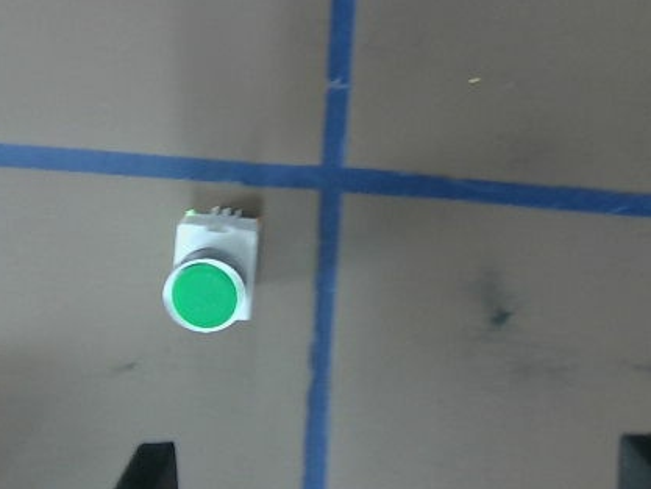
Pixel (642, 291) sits 32.0 cm from the camera.
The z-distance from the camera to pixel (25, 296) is 31.5 cm.
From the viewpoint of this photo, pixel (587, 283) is 31.9 cm away.
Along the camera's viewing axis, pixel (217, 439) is 33.3 cm out.
